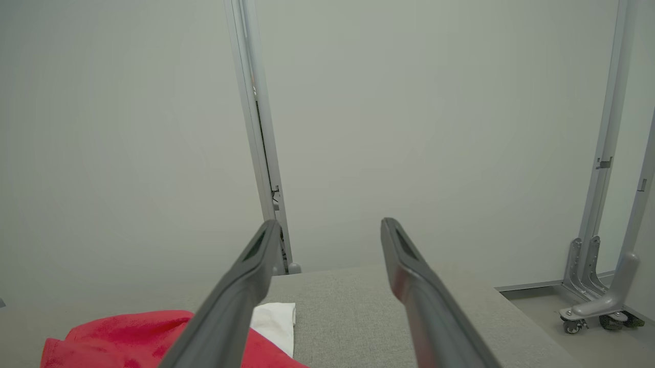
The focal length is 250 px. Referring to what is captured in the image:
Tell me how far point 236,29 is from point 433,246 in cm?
84.3

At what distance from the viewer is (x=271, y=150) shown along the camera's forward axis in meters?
0.730

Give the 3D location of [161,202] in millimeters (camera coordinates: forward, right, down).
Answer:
(742, -489, -6)

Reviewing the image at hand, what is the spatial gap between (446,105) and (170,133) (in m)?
0.776

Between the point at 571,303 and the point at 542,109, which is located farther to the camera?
the point at 571,303

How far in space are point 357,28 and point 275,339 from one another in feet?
2.402

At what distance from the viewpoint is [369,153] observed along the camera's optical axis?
741 mm

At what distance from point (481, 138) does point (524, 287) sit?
1.845 ft

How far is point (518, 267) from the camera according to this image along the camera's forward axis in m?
0.847

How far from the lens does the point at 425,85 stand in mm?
692

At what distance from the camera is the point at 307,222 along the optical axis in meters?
0.797

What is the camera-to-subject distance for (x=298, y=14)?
64.0 cm

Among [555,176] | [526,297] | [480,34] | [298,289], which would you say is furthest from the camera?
[526,297]

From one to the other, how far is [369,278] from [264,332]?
226mm

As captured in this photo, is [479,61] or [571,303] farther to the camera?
[571,303]

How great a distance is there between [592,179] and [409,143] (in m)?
0.608

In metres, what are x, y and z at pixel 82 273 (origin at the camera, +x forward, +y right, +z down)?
(0.785, -0.788, 0.222)

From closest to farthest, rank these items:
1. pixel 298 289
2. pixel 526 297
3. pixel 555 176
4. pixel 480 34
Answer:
pixel 298 289
pixel 480 34
pixel 555 176
pixel 526 297

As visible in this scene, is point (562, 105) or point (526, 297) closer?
point (562, 105)

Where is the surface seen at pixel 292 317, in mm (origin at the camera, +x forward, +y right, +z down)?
(358, -49, 160)

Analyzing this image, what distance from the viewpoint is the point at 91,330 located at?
365 mm

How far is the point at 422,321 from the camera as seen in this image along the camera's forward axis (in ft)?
0.223

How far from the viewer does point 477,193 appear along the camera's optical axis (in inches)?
30.53
